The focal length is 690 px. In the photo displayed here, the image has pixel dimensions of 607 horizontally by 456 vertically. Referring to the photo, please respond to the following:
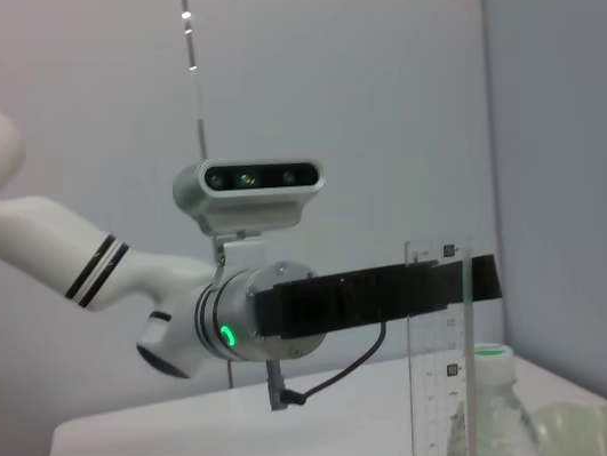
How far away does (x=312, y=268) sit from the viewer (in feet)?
3.080

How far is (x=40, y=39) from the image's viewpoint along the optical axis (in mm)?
820

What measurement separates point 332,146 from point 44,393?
0.476 metres

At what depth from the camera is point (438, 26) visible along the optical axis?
3.079ft

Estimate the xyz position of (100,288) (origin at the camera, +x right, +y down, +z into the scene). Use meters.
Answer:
(-0.158, 0.047, 0.549)

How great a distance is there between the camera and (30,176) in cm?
83.8

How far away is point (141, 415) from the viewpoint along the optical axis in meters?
0.850

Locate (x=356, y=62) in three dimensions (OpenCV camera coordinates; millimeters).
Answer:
(70, -221, 917)

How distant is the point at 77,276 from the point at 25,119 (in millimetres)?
362

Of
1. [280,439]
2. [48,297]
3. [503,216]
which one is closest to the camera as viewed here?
[280,439]

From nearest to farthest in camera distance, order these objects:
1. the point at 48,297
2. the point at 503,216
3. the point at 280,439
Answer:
1. the point at 280,439
2. the point at 48,297
3. the point at 503,216

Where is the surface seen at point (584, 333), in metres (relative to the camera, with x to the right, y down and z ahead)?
(0.336, 0.126, 0.825)

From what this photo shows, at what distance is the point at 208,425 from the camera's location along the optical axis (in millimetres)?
800

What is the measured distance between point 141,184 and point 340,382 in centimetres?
35.8

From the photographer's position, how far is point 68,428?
834 mm

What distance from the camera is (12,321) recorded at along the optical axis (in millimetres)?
853

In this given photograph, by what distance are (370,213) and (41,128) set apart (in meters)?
0.429

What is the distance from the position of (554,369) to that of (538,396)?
110 mm

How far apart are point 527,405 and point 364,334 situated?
0.260 meters

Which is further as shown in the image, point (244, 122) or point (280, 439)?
point (244, 122)

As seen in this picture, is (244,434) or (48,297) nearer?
(244,434)

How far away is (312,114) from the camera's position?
35.91 inches

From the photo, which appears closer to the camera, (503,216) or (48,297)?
(48,297)
